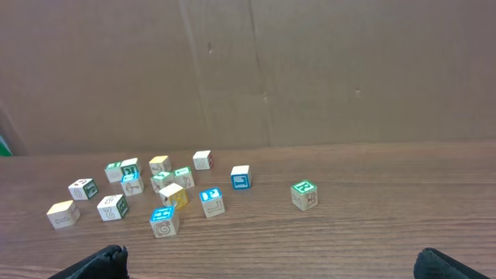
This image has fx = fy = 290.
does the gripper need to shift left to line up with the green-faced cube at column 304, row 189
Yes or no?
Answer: no
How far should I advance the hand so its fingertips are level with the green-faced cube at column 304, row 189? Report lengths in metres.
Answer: 0.288 metres
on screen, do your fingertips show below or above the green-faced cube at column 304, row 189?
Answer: below
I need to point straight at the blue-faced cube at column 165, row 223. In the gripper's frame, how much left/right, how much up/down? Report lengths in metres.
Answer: left 0.159 metres, down 0.175 metres
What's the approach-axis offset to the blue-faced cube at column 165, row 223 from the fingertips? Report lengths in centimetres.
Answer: 24.7 centimetres
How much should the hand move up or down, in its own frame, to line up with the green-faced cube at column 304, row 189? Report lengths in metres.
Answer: down 0.145 metres
